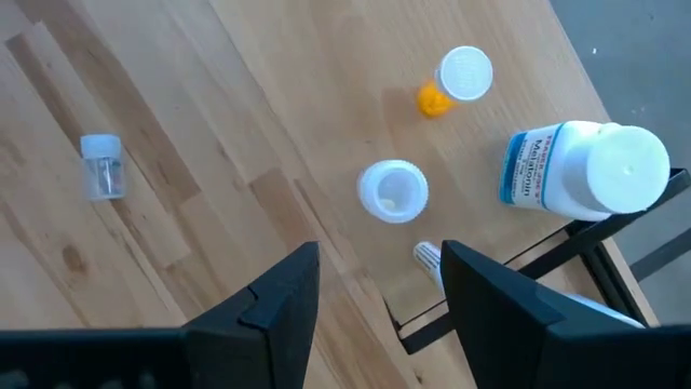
An arrow in the image starts at the white bottle at (586, 171) and ends at the small bottle at (461, 82). Ignoring vertical movement, which way does it point, left or right?
(A) left (B) right
-> (A) left
Should a hand pushing the white bottle at (586, 171) toward the gripper rest on its right side, camera's view?
(A) no (B) yes
-> (B) yes
Once the picture is rotated 180 degrees, which would have the smaller top-origin y pixel value, the white bottle at (586, 171) or the small bottle at (461, 82)?
(A) the small bottle (B) the white bottle
-> (B) the white bottle
